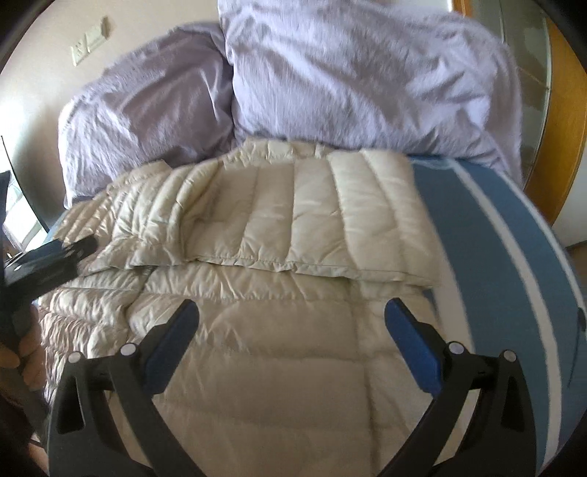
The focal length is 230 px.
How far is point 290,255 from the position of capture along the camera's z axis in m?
0.17

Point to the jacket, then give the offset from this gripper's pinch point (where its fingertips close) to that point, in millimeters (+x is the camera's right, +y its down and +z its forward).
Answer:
(279, 220), offset (-13, -53, 64)

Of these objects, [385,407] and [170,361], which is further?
[385,407]

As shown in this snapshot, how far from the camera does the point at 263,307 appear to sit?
144 millimetres

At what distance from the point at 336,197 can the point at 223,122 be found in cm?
29.2

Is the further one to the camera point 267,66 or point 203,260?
point 267,66

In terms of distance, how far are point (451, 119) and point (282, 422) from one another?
444mm

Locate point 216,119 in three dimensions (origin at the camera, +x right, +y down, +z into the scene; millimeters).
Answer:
(-140, -219, 354)

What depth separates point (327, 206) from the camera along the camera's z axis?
19.6 cm

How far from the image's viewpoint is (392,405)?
0.09m

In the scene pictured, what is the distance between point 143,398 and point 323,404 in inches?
3.60

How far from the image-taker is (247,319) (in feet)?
0.45

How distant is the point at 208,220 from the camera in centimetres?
20.6

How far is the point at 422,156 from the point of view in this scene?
32.7 centimetres

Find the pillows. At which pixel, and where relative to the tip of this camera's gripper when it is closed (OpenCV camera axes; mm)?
(352, 73), offset (86, -280, 129)

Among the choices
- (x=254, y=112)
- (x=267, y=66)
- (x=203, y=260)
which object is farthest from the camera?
(x=254, y=112)

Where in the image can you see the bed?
(488, 235)

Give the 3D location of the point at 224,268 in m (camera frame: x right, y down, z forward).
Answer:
(-0.056, 0.023, 0.175)

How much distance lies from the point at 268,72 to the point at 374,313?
348 mm

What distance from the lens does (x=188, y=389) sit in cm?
10.4
